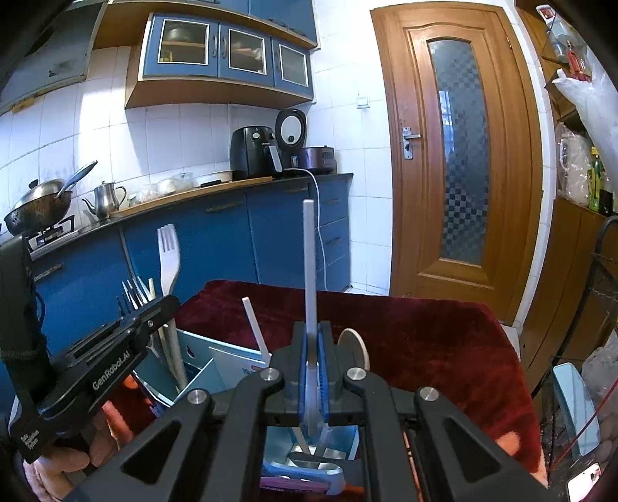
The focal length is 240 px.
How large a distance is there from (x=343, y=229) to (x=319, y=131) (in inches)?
26.15

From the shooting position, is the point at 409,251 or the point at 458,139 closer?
the point at 458,139

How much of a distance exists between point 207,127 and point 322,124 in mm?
718

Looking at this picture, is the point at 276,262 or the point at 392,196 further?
the point at 392,196

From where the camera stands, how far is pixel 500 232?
925mm

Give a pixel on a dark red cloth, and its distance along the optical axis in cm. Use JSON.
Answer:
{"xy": [425, 331], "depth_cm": 30.5}

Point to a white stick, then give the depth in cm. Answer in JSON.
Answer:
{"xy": [254, 328], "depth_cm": 14.2}

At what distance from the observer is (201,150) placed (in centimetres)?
108.0

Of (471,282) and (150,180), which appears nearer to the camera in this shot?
(150,180)

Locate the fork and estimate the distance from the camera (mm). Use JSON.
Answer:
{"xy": [168, 254], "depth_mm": 185}

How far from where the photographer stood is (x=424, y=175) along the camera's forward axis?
107.4cm

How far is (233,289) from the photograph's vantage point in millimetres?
474

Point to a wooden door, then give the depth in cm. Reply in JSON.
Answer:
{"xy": [459, 154], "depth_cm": 92.0}

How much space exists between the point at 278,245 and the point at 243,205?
25.7cm

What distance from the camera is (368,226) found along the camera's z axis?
1428 millimetres

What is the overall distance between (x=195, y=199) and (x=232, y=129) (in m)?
0.818

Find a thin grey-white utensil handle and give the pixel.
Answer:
[309,266]

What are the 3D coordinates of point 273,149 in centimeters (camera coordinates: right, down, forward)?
(-17.2, -56.0, 101.3)

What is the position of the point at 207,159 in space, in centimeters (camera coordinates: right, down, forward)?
(-56.9, -60.4, 112.9)

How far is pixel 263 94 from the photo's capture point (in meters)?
1.053

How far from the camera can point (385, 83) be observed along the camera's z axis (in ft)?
3.158

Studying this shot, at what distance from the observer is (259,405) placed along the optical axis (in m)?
0.063
